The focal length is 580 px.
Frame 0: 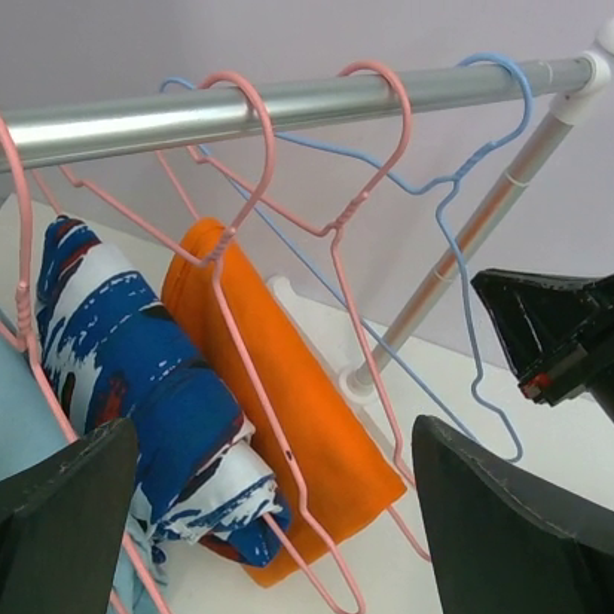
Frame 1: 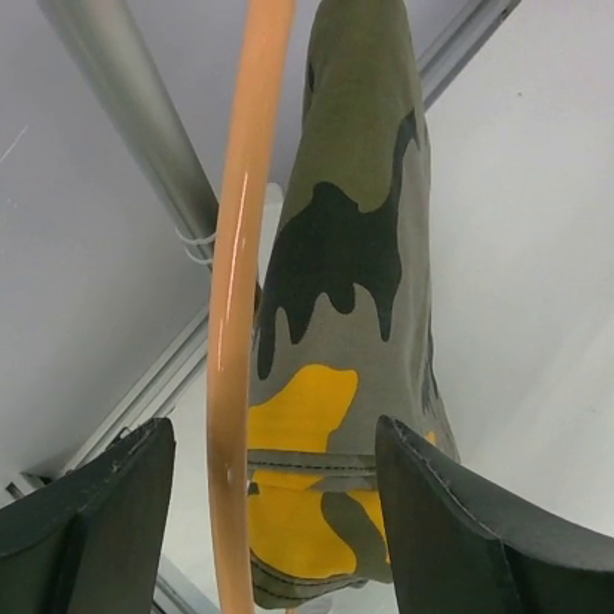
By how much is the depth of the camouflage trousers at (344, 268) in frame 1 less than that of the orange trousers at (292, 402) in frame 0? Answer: 0.203 metres
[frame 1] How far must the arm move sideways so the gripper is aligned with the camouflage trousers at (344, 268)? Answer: 0.026 metres to the right
